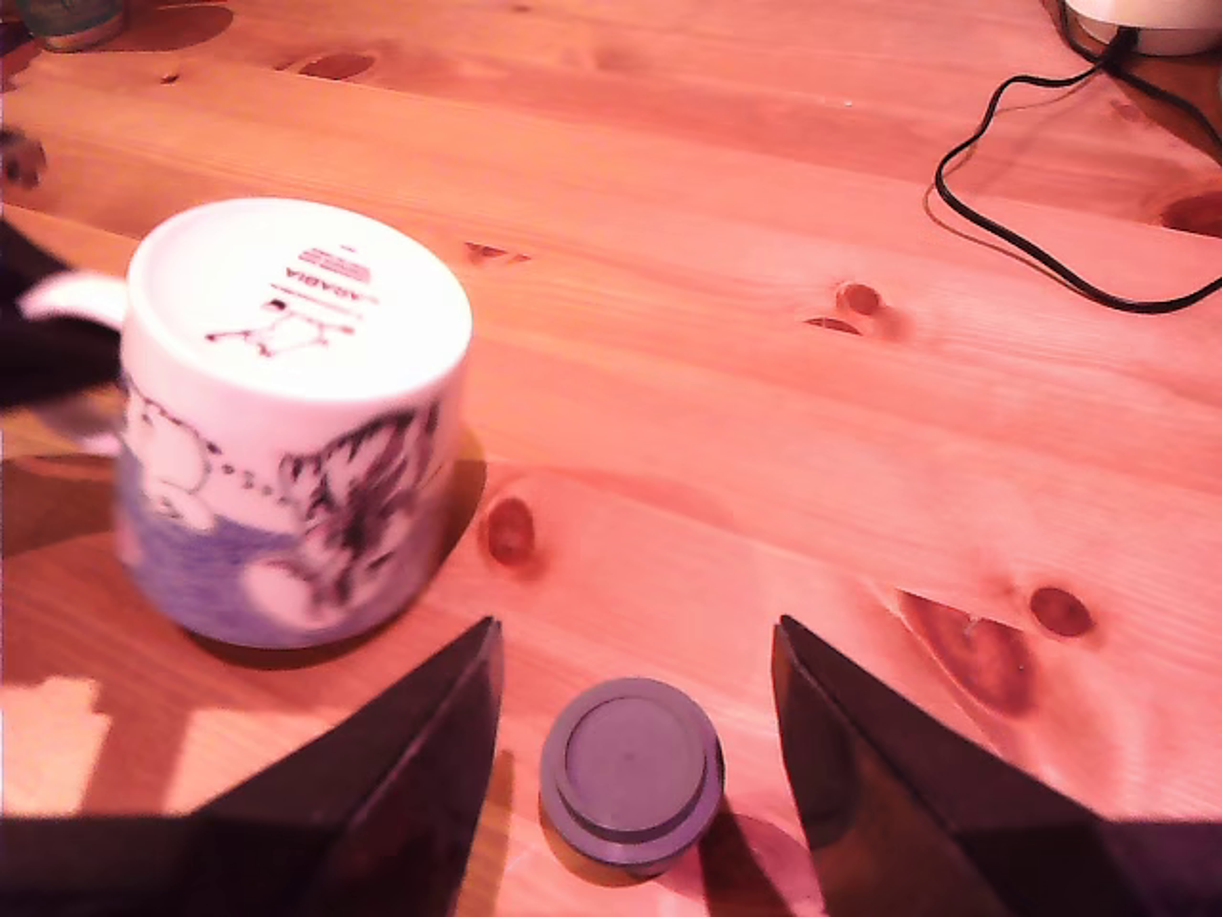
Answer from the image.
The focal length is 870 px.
### Tell me if the cup would slide into a 20 cm opening without touching the sides.
yep

### What width must the gripper clear to close on the capsule? (in cm)
Around 3.7 cm, I'd say.

